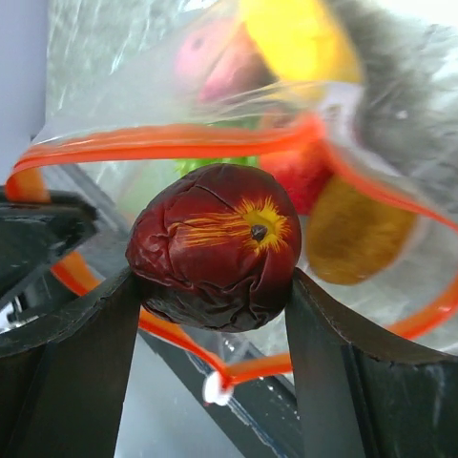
**Question:** my fingertips and the dark red wrinkled fruit: how far apart? Roughly is fine.
**Answer:** Roughly 3 centimetres.

